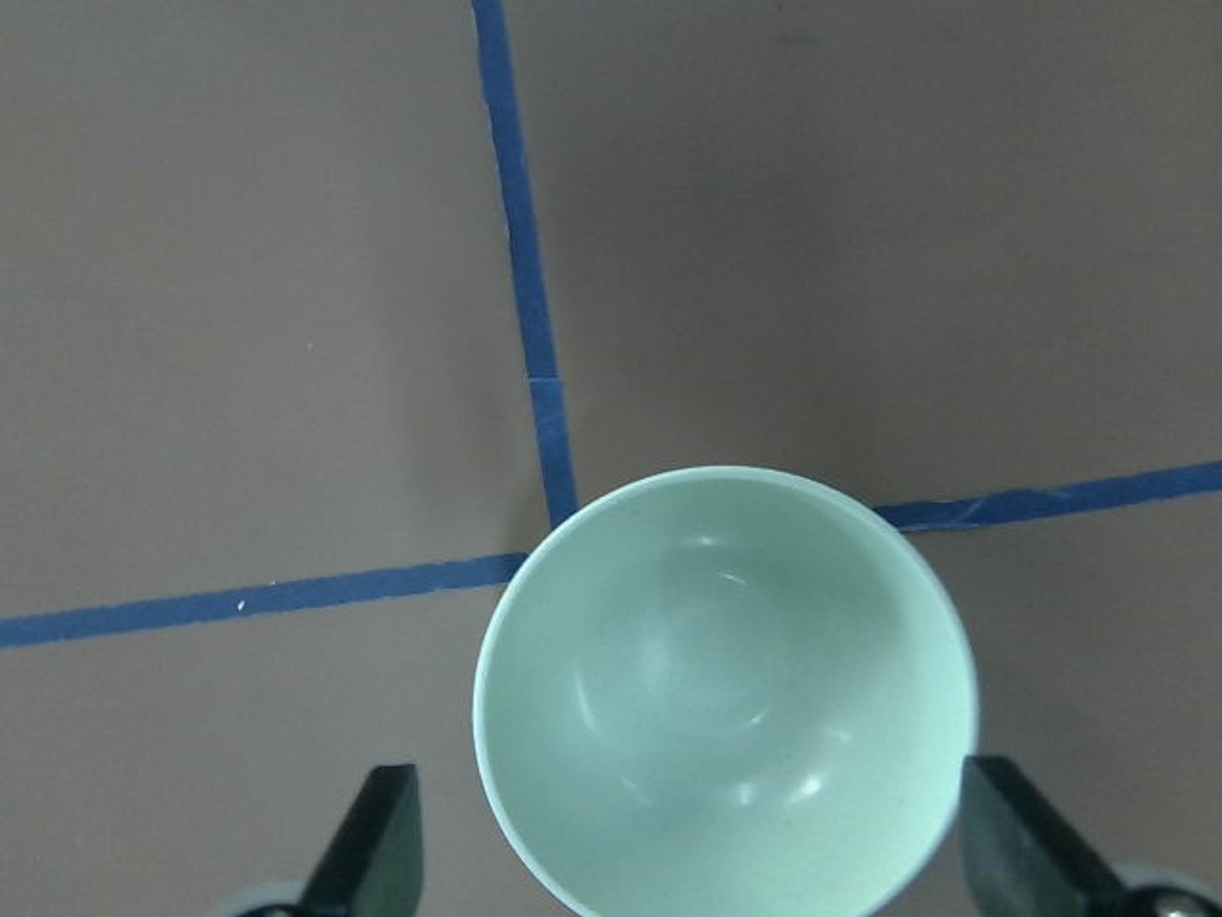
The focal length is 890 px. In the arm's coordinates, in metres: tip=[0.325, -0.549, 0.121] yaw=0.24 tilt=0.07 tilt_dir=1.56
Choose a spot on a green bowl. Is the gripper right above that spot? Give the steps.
Green bowl: pixel (728, 679)
Spot straight below the gripper: (653, 629)
Gap right in the picture ~ 0.024 m
Gap up in the picture ~ -0.016 m
Picture right, in the arm's axes = (cos(yaw), sin(yaw)) = (cos(0.24), sin(0.24)) = (0.971, 0.238)
Picture up, in the arm's axes = (-sin(yaw), cos(yaw)) = (-0.238, 0.971)
Move = gap right * picture right + gap up * picture up = 0.024 * (0.971, 0.238) + (-0.016) * (-0.238, 0.971) = (0.027, -0.010) m
Goal = tip + move = (0.325, -0.549) + (0.027, -0.010) = (0.352, -0.559) m
Distance to move = sqrt(0.027**2 + (-0.010)**2) = 0.029 m
Lined up (within 0.02 m)? 0.029 >= 0.02, so no
